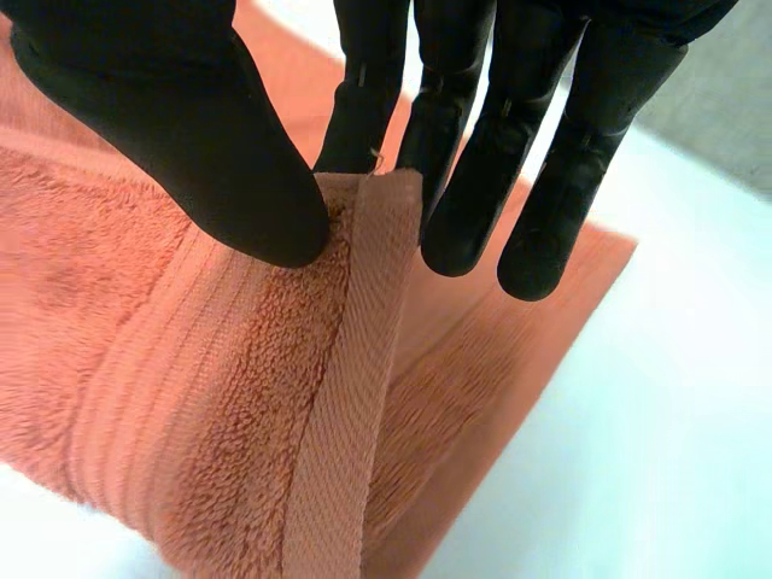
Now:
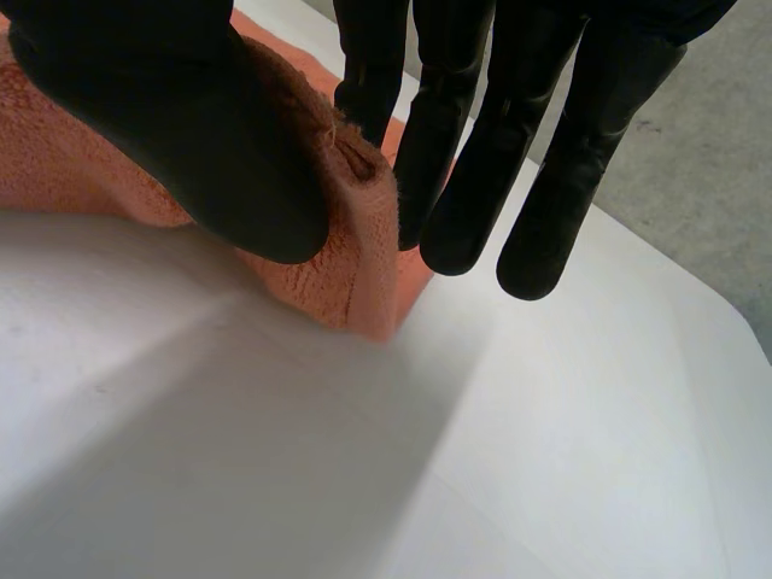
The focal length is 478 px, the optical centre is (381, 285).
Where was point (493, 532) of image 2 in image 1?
out of view
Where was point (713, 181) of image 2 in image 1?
out of view
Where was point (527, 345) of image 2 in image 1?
[703, 499]
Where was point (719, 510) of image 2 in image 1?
out of view
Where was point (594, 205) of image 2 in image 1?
[770, 203]
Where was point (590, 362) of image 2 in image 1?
out of view
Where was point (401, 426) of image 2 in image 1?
out of view
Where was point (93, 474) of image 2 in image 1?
out of view
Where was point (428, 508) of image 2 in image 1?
out of view
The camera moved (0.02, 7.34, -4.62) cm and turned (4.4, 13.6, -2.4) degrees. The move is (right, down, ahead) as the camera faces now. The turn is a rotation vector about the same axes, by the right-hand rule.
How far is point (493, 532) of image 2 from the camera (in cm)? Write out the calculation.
Same point in image 1: out of view, so can't triangulate
Depth ≈ 15.8 cm
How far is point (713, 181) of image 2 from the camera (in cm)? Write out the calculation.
Same point in image 1: out of view, so can't triangulate
Depth ≈ 55.0 cm
